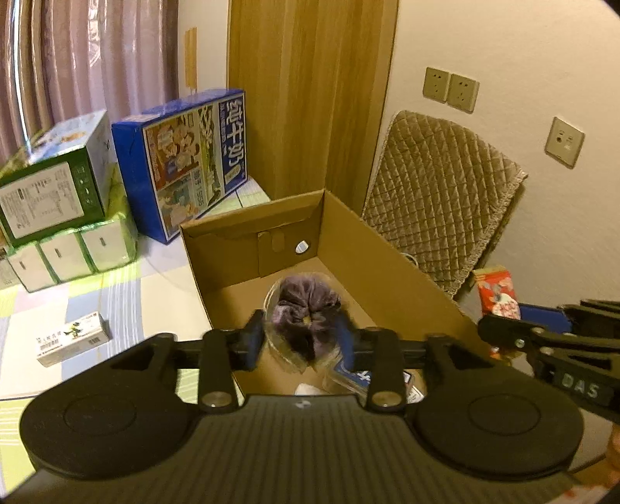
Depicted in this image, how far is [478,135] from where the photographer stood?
0.588 m

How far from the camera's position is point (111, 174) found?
46.4 centimetres

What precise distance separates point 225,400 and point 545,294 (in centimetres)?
78.4

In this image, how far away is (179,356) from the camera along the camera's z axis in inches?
3.49

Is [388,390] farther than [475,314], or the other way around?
[475,314]

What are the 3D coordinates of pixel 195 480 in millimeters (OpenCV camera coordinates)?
(-19, 41, 35)

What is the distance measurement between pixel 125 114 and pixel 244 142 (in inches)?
37.01

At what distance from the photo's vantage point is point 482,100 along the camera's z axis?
0.541 m

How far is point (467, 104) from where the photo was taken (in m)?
0.582

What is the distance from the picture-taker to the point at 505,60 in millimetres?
439

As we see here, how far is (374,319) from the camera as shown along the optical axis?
0.394m

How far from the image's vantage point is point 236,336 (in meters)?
0.102

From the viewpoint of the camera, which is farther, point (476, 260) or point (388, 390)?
point (476, 260)

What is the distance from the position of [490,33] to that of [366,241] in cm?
62.2

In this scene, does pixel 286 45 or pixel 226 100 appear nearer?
pixel 226 100

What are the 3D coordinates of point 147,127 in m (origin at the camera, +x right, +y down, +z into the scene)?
(-0.229, -0.175, 0.358)

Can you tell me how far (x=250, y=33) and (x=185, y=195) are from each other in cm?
38.8

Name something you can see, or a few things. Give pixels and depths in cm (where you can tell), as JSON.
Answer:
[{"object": "green box", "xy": [54, 182]}, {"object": "counter", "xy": [116, 287], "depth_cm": 39.9}, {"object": "clear wrapper", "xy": [306, 313]}, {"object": "open cardboard box", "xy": [391, 256], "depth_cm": 32.5}, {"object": "tall blue milk carton box", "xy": [186, 163], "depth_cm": 46.8}, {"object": "small white carton", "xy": [71, 339], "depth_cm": 28.7}]
